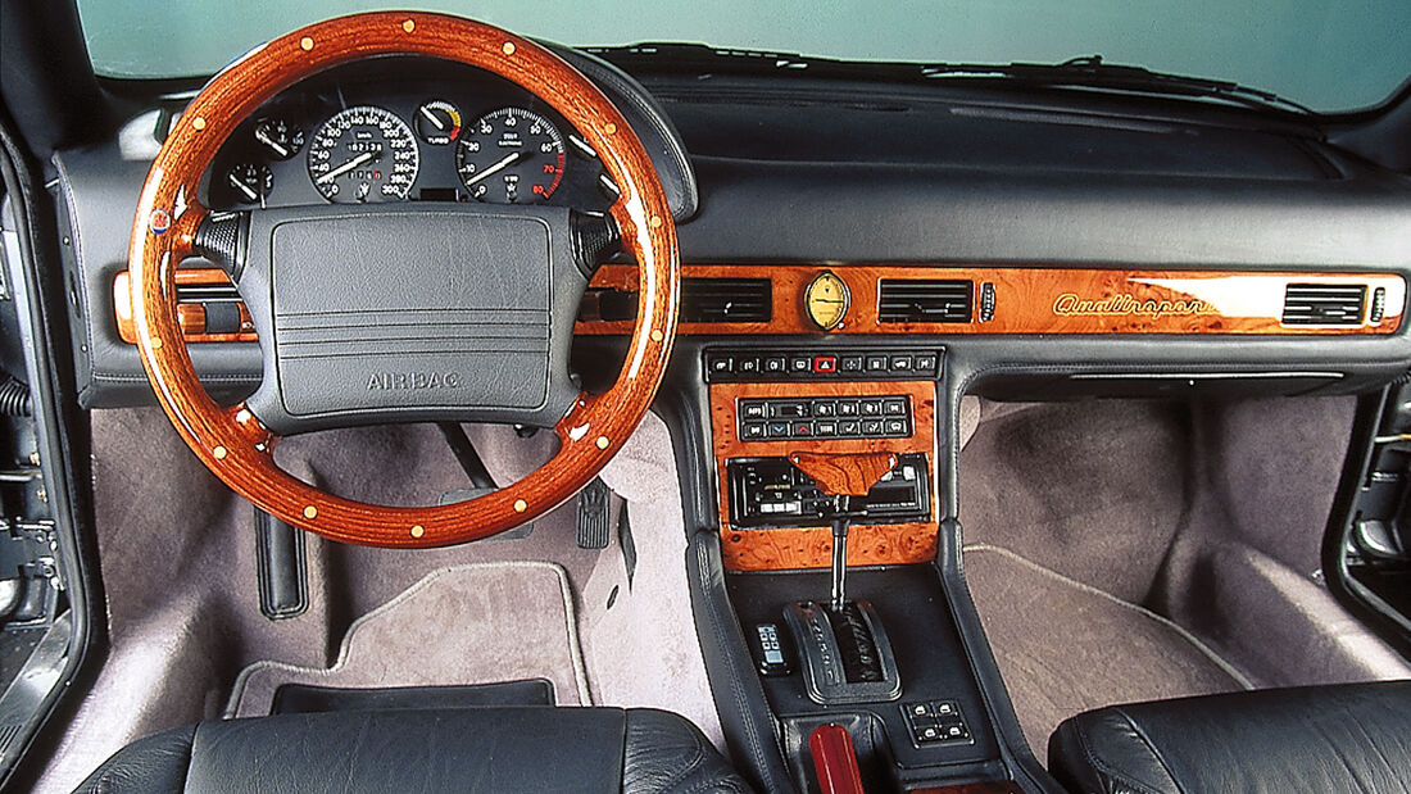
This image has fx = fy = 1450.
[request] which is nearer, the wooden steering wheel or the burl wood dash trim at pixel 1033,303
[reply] wooden steering wheel
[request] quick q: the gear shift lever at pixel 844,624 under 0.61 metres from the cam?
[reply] No.
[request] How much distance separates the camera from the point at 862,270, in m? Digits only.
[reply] 1.33
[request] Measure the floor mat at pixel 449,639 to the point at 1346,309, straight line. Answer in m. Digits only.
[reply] 1.03
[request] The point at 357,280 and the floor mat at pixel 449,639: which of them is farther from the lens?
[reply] floor mat at pixel 449,639
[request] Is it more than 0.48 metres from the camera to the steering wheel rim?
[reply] Yes.
